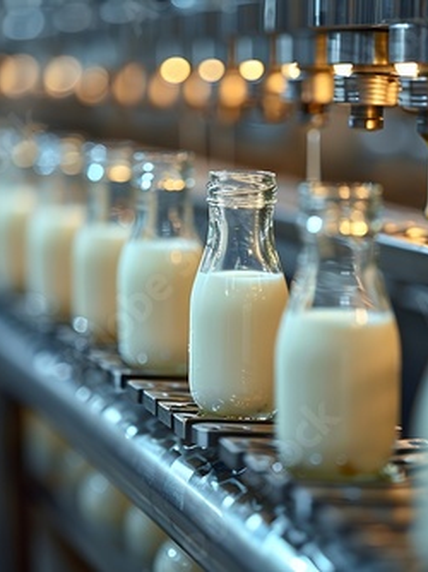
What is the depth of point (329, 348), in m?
1.095
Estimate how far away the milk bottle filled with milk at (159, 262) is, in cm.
138.5
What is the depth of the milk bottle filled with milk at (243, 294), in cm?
122.9
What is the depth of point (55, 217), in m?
1.713
